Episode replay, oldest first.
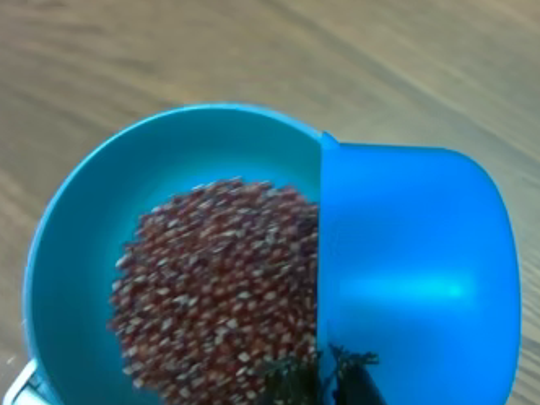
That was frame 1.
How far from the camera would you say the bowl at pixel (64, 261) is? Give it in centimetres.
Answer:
~27 cm
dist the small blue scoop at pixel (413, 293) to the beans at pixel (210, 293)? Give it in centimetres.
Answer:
~19 cm
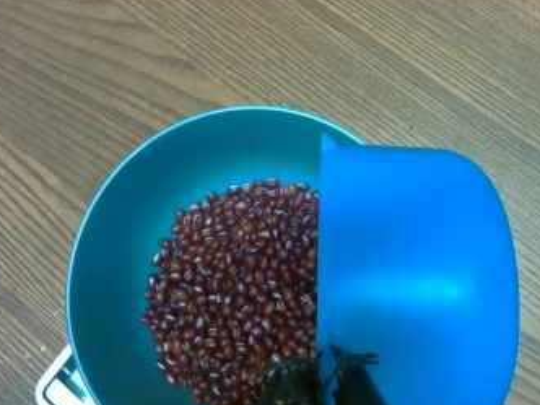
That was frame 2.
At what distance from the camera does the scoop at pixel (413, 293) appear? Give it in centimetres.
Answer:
~10 cm
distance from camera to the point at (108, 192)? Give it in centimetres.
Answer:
~26 cm
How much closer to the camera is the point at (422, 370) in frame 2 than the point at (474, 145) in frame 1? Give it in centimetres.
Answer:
24 cm
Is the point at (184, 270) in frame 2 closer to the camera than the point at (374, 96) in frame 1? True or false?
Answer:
true
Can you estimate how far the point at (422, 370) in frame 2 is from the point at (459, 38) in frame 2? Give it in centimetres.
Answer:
~31 cm
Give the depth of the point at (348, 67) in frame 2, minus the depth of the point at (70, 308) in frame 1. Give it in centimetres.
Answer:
9 cm
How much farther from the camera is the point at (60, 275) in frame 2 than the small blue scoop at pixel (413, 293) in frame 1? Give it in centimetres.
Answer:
26 cm
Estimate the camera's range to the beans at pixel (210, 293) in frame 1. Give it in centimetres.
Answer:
~28 cm
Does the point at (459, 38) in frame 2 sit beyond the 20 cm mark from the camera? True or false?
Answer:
true
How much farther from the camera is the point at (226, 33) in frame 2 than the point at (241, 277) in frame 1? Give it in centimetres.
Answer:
9 cm
